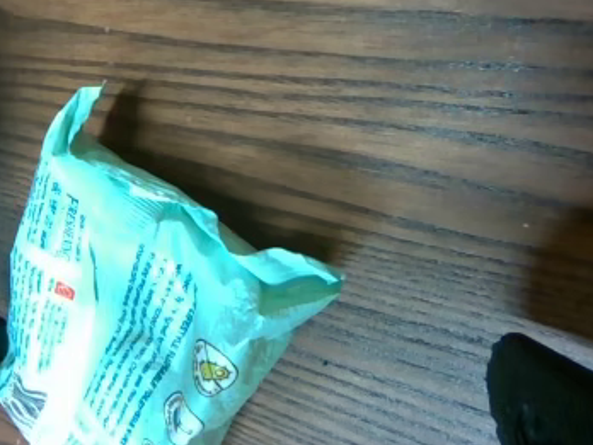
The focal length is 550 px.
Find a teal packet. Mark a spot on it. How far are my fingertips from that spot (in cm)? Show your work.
Where the fingertips would meet: at (226, 358), depth ≈ 9.5 cm
Teal packet: at (157, 311), depth ≈ 12.2 cm
Forward = object depth − fingertip depth = 12.2 − 9.5 = 2.7 cm
Right of the fingertips ≈ -1.5 cm
Down from the fingertips ≈ -0.1 cm
Total distance = √(forward² + right² + down²) = √(2.7² + (-1.5)² + (-0.1)²) = 3.1 cm
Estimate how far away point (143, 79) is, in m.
0.14
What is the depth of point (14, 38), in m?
0.17
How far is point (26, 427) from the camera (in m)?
0.16
